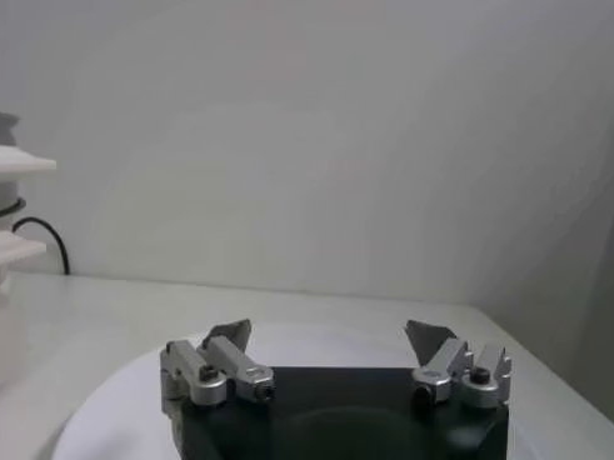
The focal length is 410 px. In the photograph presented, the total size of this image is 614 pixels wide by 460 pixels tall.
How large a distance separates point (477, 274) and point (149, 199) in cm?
51.0

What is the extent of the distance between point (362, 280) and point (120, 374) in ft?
1.28

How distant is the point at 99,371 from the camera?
376 mm

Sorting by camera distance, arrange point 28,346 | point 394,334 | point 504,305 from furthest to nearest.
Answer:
point 504,305, point 394,334, point 28,346

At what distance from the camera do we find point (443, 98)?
579mm

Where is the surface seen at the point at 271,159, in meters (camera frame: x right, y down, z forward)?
(-0.051, -0.102, 0.594)

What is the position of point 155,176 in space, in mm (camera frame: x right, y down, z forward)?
(-220, -77, 596)

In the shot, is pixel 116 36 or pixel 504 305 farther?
pixel 504 305

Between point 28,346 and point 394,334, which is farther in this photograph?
point 394,334

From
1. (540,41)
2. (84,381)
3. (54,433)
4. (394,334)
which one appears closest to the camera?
(54,433)

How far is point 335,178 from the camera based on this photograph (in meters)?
0.60

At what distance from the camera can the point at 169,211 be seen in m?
0.61

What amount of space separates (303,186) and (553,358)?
19.70 inches

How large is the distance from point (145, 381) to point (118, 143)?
1.263ft

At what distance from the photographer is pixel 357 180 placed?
0.60 m

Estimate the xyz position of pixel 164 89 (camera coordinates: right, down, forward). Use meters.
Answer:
(-0.200, -0.197, 0.575)

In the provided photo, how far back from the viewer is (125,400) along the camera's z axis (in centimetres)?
30.5

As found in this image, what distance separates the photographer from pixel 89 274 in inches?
24.44

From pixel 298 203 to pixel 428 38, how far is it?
292 mm

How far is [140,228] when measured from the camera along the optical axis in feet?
2.00

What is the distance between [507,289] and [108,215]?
62.1 cm

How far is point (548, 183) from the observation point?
1.993 ft

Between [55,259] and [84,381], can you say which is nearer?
[84,381]
